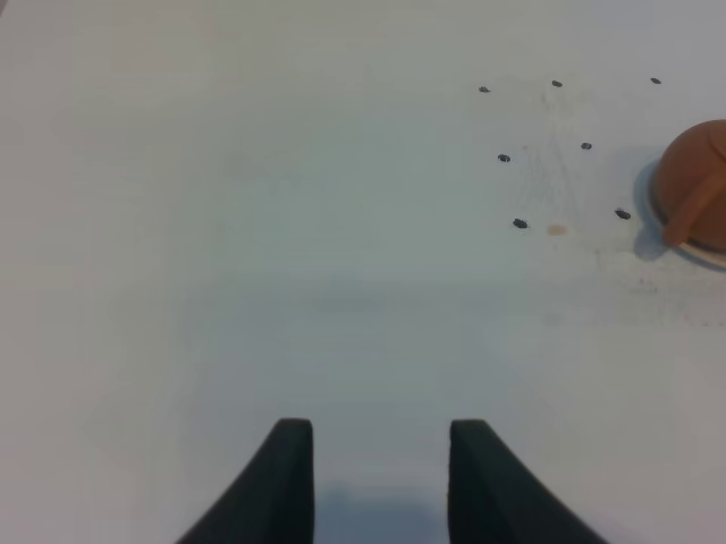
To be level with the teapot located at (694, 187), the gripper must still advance 306 mm.
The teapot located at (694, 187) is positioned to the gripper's right.
